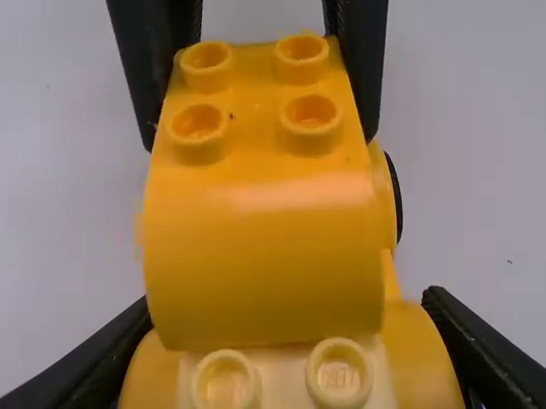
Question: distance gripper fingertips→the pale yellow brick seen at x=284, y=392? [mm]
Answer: Distance is 37 mm.

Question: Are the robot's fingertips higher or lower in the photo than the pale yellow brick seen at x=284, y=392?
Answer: The robot's fingertips are higher in the photo.

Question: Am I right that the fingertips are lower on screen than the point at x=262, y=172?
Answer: Yes.

